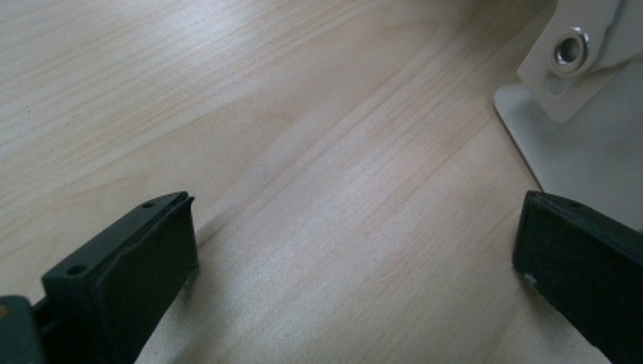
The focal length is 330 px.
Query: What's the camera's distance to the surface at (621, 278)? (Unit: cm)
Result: roughly 6.0 cm
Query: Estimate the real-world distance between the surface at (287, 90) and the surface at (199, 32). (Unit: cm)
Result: roughly 5.1 cm
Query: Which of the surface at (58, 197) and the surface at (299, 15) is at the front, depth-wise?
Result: the surface at (58, 197)
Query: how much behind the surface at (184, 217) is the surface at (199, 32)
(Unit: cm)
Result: roughly 6.2 cm
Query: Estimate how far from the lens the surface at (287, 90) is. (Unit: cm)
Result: roughly 12.9 cm
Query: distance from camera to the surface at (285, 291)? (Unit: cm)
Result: roughly 9.6 cm
